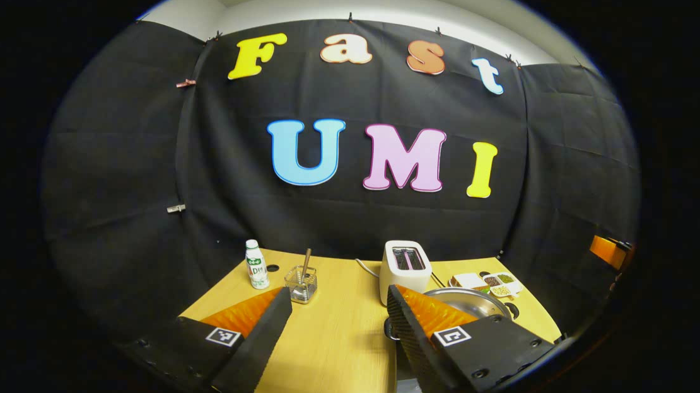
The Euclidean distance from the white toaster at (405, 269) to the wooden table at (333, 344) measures 30.3 cm.
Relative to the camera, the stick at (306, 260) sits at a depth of 61.3 cm.
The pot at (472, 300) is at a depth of 42.2 cm.
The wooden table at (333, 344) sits 37.2 cm from the camera.
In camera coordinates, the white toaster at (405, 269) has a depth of 51.2 cm.
